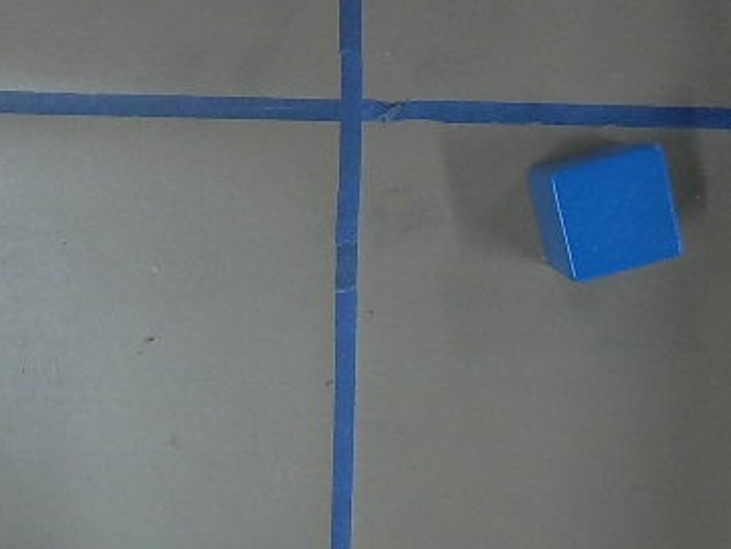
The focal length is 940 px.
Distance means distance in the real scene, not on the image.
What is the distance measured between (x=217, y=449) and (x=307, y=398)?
0.168 feet

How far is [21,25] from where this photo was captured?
0.426 m

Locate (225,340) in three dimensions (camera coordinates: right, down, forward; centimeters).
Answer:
(-6.7, 3.2, 45.0)

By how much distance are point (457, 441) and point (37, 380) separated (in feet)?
0.673

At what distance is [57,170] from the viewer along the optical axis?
0.436 metres

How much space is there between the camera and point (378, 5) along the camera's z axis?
0.430 meters

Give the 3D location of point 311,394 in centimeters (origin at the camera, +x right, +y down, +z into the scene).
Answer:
(-2.6, 5.9, 45.6)

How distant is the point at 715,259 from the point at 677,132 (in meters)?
0.064

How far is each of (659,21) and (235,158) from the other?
0.205 metres

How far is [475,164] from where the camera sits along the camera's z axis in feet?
1.449

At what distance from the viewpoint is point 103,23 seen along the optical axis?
0.427 meters

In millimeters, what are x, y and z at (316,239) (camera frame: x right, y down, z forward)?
(-23, -17, 445)

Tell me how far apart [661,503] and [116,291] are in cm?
29.0

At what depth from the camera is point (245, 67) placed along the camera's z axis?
0.432 m

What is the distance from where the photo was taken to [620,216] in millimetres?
398

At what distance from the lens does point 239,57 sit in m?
0.431

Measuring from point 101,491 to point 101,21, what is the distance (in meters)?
0.223

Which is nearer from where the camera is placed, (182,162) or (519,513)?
(182,162)

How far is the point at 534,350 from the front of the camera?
0.456m

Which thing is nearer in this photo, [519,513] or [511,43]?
[511,43]

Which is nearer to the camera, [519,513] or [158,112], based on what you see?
[158,112]
